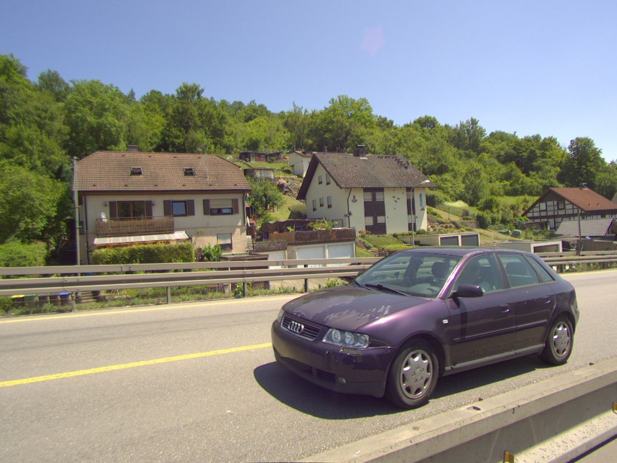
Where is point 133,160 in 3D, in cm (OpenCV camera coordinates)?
(-1440, -563, 3072)

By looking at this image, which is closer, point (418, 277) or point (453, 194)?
point (418, 277)

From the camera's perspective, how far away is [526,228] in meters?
55.1

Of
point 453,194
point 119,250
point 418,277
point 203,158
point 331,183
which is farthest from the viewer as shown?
point 453,194

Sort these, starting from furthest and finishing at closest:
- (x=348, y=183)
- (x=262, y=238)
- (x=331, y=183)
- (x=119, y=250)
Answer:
(x=331, y=183)
(x=348, y=183)
(x=262, y=238)
(x=119, y=250)

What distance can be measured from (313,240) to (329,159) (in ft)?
53.2

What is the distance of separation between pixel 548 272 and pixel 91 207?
2873 cm

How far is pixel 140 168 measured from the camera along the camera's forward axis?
98.4ft

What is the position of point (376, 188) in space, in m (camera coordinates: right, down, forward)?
(8.21, -4.97, 46.20)

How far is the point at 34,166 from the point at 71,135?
70.7 ft

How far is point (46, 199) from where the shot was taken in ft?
93.4

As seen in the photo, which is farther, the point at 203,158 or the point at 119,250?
the point at 203,158

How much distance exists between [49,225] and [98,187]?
5.55 m

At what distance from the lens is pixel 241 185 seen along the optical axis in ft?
103

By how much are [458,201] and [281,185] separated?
33.8 meters

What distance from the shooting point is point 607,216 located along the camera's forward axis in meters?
53.0

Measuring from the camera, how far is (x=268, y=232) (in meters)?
37.6

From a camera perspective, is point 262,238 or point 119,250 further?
point 262,238

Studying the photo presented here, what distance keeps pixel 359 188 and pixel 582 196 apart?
43.0 m

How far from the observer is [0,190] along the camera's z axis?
2451 centimetres

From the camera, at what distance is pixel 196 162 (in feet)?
108

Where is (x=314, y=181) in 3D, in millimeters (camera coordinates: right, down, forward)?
(805, -6292, 49922)

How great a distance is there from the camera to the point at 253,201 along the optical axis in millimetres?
45198
